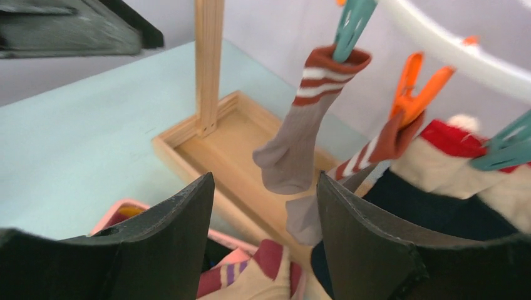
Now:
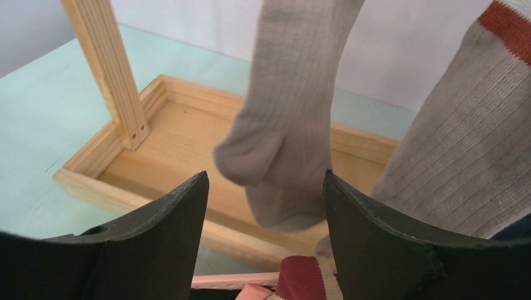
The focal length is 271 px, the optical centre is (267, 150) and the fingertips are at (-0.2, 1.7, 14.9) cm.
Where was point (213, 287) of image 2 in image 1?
[219, 242]
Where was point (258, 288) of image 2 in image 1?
[243, 252]
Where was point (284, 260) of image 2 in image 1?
[263, 241]
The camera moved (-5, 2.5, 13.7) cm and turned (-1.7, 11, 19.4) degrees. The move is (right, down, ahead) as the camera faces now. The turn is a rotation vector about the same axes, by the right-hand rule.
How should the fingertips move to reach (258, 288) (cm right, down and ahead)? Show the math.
In image 1: (243, 252)
Lens distortion: small
With the camera's turn undone = (243, 252) rotated by (1.7, -11, -19.4) degrees = (226, 256)
Disparity in x = 226 − 258 = -32 px
Pixels from centre = 226 − 267 = -41 px
Depth = (focal length × move right − pixels from centre × move ahead) / disparity = (271 × (-5) − (-41) × 13.7) / (-32) = (-1355 − (-561.7)) / (-32) = -793.3 / (-32) = 24.8 cm
Right of the camera = (x − centre x) × depth / focal length = (258 − 267) × 24.8 / 271 = -0.8 cm
Down from the camera = (y − centre y) × depth / focal length = (288 − 150) × 24.8 / 271 = 12.6 cm
Offset = (right, down, depth) − fingertips = (-0.8, 12.6, 24.8) − (-0.2, 1.7, 14.9) = (-0.6, 10.9, 9.9) cm
If I closed now, would that point be between the fingertips? no
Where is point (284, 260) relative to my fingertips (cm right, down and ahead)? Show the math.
In image 1: (263, 241)
Lens distortion: small
With the camera's turn undone = (263, 241) rotated by (1.7, -11, -19.4) degrees = (241, 238)
Disparity in x = 241 − 284 = -43 px
Pixels from centre = 241 − 267 = -26 px
Depth = (focal length × move right − pixels from centre × move ahead) / disparity = (271 × (-5) − (-26) × 13.7) / (-43) = (-1355 − (-356.2)) / (-43) = -998.8 / (-43) = 23.2 cm
Right of the camera = (x − centre x) × depth / focal length = (284 − 267) × 23.2 / 271 = 1.5 cm
Down from the camera = (y − centre y) × depth / focal length = (260 − 150) × 23.2 / 271 = 9.4 cm
Offset = (right, down, depth) − fingertips = (1.5, 9.4, 23.2) − (-0.2, 1.7, 14.9) = (1.7, 7.7, 8.3) cm
If I closed now, would that point be between the fingertips? no
